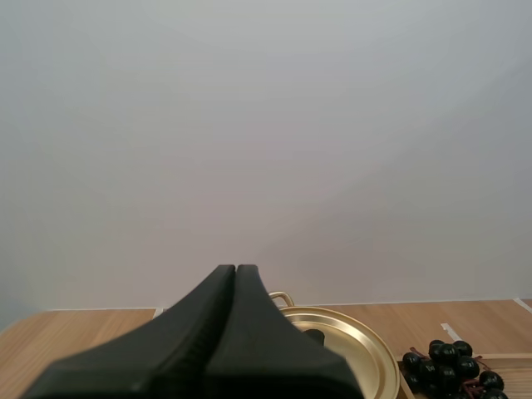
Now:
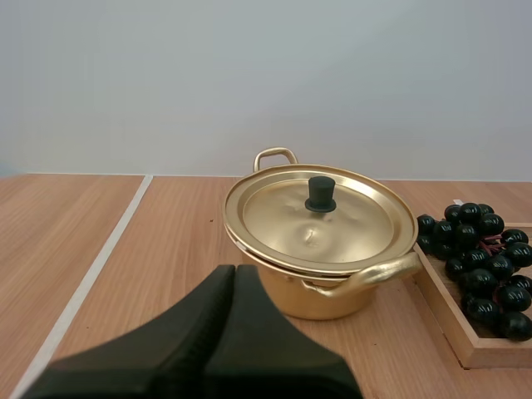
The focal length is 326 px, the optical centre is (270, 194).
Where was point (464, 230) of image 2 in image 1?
[445, 372]
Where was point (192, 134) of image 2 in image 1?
[200, 271]
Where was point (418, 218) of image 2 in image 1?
[404, 358]
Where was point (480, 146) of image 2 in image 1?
[459, 270]
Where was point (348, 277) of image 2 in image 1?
out of view
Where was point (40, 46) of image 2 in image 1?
[78, 207]
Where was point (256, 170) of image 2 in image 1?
hidden
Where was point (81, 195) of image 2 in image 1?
[97, 334]
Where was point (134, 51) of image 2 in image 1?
[154, 208]
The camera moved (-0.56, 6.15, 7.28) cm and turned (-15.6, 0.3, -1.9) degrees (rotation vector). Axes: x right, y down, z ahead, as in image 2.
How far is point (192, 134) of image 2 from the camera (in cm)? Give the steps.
In image 1: (200, 271)
Lens distortion: small
Corrected for the turn = (200, 271) rotated by (15.6, -0.3, 1.9) degrees = (199, 179)
Shift in y = 179 − 134 = 45 px
Pixels from centre = 179 − 194 = -15 px
Depth = (focal length × move down − pixels from centre × move ahead) / shift = (326 × 6.15 − (-15) × 7.28) / 45 = (2004.9 − (-109.2)) / 45 = 2114.1 / 45 = 47.0 cm
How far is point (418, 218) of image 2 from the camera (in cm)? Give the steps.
In image 1: (404, 358)
Lens distortion: small
Corrected for the turn = (404, 358) rotated by (15.6, -0.3, 1.9) degrees = (386, 262)
Shift in y = 262 − 218 = 44 px
Pixels from centre = 262 − 194 = 68 px
Depth = (focal length × move down − pixels from centre × move ahead) / shift = (326 × 6.15 − 68 × 7.28) / 44 = (2004.9 − 495.04) / 44 = 1509.86 / 44 = 34.3 cm
